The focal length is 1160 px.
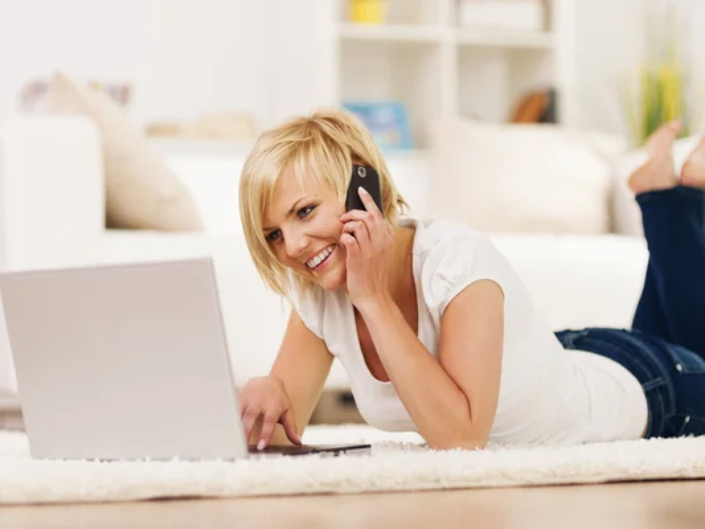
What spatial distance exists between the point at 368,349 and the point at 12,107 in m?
3.23

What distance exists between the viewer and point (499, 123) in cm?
494

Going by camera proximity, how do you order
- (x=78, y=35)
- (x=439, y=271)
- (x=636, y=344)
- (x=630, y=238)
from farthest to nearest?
(x=78, y=35)
(x=630, y=238)
(x=636, y=344)
(x=439, y=271)

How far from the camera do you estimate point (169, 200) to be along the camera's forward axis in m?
2.66

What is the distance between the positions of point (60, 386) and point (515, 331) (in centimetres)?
59

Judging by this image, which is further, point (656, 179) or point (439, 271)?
point (656, 179)

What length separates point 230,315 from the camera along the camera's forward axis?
245cm

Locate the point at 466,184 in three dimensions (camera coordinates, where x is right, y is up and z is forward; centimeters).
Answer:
(32, 22, 326)

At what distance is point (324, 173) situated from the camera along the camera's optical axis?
4.60 feet

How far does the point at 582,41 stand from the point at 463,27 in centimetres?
70

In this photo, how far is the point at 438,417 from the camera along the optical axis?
1.41 meters

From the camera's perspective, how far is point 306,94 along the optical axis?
4370mm

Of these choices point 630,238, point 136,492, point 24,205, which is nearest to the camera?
point 136,492

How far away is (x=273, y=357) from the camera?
2.46 meters

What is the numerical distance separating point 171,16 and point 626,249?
255cm

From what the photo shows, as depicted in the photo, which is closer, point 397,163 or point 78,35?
point 397,163

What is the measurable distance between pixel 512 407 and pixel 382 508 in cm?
46

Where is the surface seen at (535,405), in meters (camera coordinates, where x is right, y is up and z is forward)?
(0.25, -0.19, 1.58)

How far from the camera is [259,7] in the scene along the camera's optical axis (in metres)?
4.72

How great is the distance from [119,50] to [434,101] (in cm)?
125

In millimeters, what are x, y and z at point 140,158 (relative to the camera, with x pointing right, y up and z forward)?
(-488, 245, 2680)

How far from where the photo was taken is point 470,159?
332 centimetres

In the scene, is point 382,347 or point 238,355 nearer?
point 382,347
